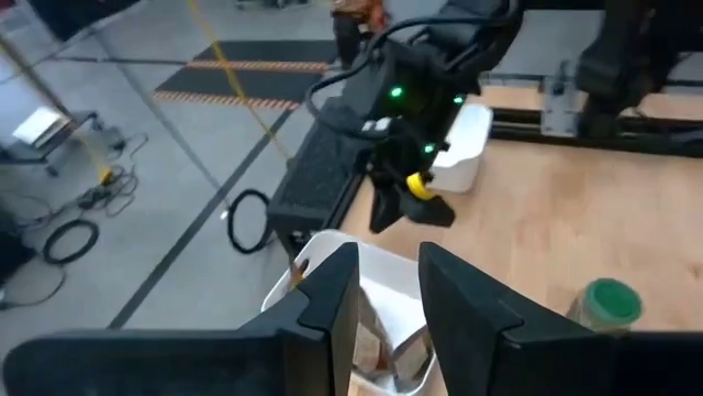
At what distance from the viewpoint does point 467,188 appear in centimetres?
57.3

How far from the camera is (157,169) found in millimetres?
2263

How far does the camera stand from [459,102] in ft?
1.205

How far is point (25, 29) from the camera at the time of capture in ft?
13.435

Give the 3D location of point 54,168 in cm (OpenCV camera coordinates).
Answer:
(-207.8, -23.1, 244.2)

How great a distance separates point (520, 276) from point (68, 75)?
471.5 centimetres

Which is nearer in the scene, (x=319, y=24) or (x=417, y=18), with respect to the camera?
(x=417, y=18)

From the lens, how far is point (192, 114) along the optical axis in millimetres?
2683

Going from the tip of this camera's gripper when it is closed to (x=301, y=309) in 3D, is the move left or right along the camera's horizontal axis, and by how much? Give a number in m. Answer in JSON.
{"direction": "left", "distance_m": 0.020}

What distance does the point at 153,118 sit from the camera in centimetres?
276.0

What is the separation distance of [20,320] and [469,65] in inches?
85.64

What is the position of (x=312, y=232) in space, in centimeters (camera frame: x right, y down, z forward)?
(-12.0, 8.7, 102.5)

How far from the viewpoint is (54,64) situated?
393.8 cm

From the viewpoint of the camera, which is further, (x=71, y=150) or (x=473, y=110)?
(x=71, y=150)

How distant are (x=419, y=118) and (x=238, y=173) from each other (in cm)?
189.4

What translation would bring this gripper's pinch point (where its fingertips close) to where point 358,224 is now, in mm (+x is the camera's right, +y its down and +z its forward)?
(-3, 17, 458)

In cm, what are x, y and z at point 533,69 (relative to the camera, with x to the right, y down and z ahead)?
(114.3, -84.4, 225.7)

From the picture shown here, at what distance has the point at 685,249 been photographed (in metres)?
0.453

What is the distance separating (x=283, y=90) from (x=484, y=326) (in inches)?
111.31

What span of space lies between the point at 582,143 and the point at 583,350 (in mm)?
676

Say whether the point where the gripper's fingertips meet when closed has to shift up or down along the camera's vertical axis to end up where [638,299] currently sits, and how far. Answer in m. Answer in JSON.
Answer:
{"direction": "down", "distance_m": 0.068}

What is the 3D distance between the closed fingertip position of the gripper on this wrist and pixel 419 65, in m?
0.264

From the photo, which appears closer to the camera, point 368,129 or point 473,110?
point 368,129

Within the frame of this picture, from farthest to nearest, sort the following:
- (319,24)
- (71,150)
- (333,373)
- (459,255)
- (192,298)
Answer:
1. (319,24)
2. (71,150)
3. (192,298)
4. (459,255)
5. (333,373)

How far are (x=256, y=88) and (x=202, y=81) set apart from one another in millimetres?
611

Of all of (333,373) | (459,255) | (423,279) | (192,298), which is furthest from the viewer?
(192,298)

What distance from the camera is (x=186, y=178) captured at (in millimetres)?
2148
